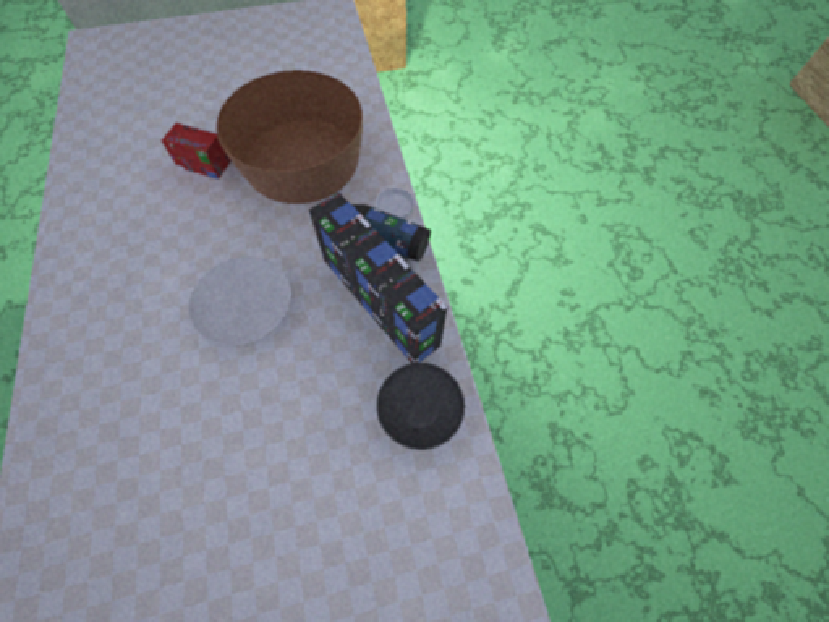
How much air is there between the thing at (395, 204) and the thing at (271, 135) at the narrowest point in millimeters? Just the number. 57
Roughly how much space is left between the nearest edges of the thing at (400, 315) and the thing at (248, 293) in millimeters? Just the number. 58
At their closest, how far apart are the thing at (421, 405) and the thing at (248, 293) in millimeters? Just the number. 165
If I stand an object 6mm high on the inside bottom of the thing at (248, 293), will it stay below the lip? yes
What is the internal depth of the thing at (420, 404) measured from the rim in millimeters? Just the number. 23
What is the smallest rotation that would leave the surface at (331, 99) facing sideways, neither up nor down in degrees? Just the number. 10
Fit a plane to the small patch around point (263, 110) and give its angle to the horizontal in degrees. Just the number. 79
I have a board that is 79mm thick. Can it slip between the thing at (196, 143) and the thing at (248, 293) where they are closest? yes
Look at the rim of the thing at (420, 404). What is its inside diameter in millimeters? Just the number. 101
